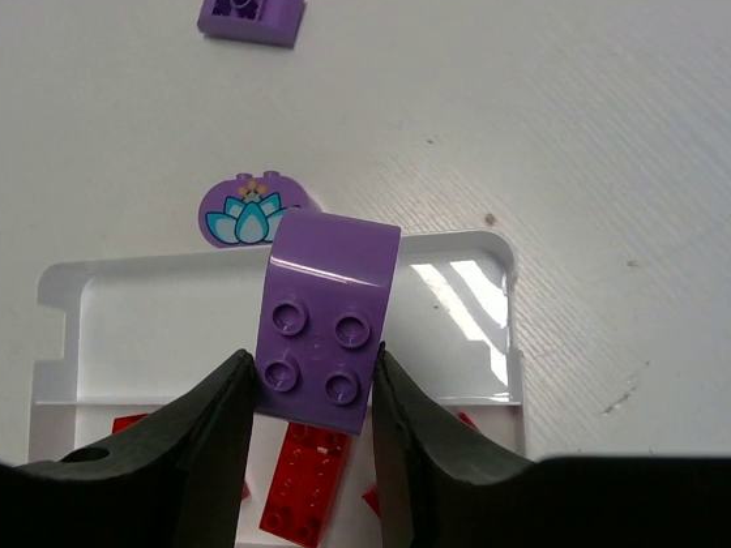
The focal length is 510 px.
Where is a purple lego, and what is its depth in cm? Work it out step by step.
Pixel: (330, 261)
Edges: (300, 422), (341, 217)
Apparent size = √((341 - 300)² + (422 - 217)²) = 209 px
Real size ≈ 5.6 cm
Depth = focal length × real size / apparent size = 510 × 5.6 / 209 = 13.7 cm
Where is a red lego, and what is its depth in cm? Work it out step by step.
Pixel: (313, 453)
Edges: (274, 476), (334, 494)
Apparent size = √((334 - 274)² + (494 - 476)²) = 63 px
Real size ≈ 3.2 cm
Depth = focal length × real size / apparent size = 510 × 3.2 / 63 = 25.9 cm
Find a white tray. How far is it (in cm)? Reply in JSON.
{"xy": [150, 322], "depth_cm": 31.1}
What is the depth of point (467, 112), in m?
0.282
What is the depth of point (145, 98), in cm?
33.2
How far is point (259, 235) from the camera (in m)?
0.269
